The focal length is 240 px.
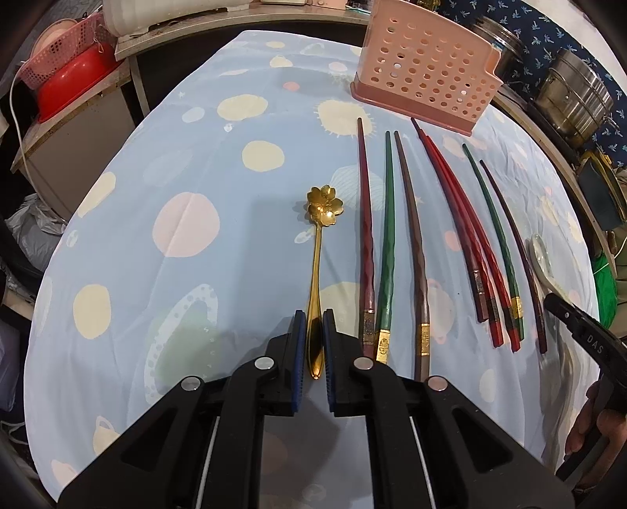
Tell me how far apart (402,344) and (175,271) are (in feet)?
0.46

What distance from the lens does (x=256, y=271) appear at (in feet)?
0.45

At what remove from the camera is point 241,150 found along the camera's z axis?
17.8 centimetres

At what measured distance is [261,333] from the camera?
0.396ft

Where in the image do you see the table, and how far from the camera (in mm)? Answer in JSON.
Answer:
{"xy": [176, 176], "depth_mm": 155}

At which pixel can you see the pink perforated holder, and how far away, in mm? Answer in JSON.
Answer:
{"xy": [423, 74], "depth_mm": 201}

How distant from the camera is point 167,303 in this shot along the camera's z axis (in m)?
0.12

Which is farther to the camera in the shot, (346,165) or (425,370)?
(346,165)

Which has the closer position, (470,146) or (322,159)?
(322,159)

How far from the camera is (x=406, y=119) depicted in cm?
24.5

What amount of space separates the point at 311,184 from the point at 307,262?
64mm

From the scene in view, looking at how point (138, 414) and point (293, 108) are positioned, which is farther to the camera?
point (293, 108)

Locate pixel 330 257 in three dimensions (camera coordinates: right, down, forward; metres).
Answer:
(0.010, 0.002, 0.150)

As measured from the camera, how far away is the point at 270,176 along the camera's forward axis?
17.0cm

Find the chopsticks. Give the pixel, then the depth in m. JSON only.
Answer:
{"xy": [417, 243], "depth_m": 0.164}

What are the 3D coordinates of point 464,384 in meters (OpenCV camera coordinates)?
(0.102, 0.089, 0.122)

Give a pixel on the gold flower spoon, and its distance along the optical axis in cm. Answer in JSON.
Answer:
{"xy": [318, 274], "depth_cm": 14.3}

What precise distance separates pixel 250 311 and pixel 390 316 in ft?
0.26

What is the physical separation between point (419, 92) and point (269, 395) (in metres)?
0.33

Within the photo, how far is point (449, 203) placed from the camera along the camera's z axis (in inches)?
7.53

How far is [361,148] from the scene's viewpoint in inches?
7.94
